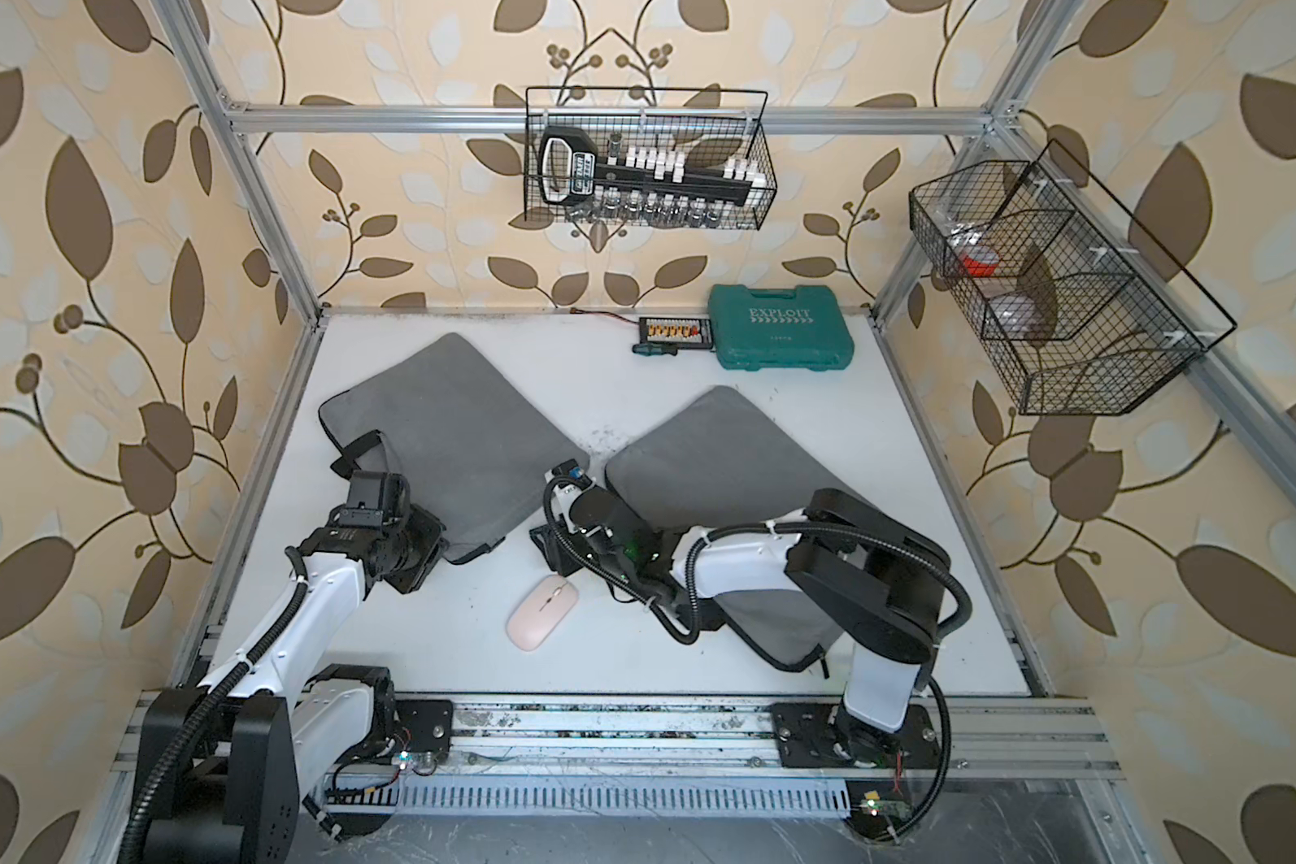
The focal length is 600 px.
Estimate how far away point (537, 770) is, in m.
0.733
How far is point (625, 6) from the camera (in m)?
0.828
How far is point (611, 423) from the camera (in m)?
1.059
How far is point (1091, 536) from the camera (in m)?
0.792
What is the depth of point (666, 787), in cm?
72.2
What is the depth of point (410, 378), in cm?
110.7
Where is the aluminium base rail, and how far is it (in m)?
(531, 740), 0.763 m
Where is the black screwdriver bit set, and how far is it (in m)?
(658, 336), 1.174 m
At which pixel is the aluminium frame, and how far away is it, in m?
(1294, 470), 0.535 m
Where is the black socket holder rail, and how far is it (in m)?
(570, 172), 0.868 m
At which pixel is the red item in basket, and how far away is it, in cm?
(978, 260), 82.1 cm
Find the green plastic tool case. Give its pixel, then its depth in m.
(805, 328), 1.143 m
